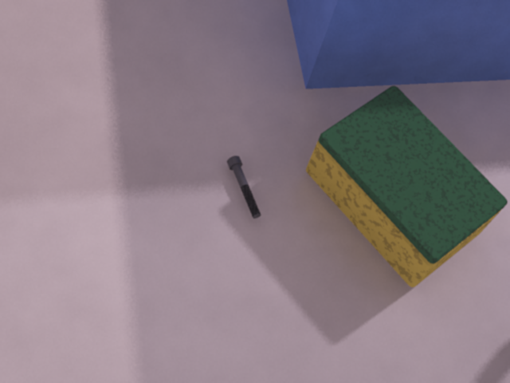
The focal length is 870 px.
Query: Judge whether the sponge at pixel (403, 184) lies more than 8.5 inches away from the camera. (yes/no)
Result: yes
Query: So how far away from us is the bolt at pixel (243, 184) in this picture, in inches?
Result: 18.5
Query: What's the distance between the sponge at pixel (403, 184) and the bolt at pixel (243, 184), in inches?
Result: 3.4
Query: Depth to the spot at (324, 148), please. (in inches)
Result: 17.9
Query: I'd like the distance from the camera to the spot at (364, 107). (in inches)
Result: 18.3
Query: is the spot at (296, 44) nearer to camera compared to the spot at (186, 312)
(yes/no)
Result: no
